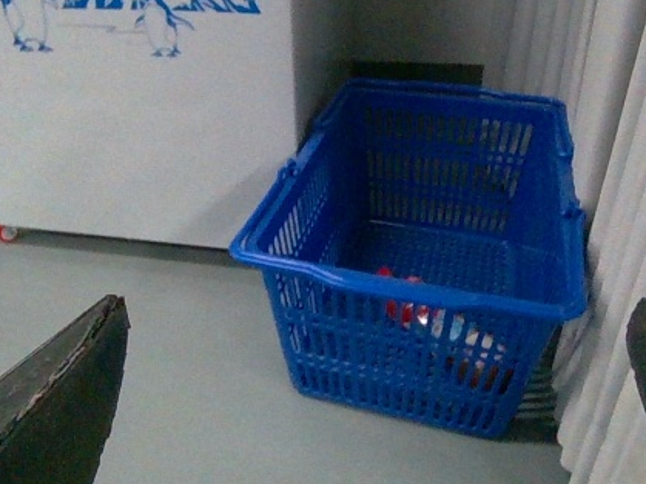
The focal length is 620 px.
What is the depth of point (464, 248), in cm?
96.9
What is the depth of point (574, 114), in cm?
74.4
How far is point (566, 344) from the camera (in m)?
0.68
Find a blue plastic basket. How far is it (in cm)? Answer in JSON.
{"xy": [430, 253], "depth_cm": 95.9}
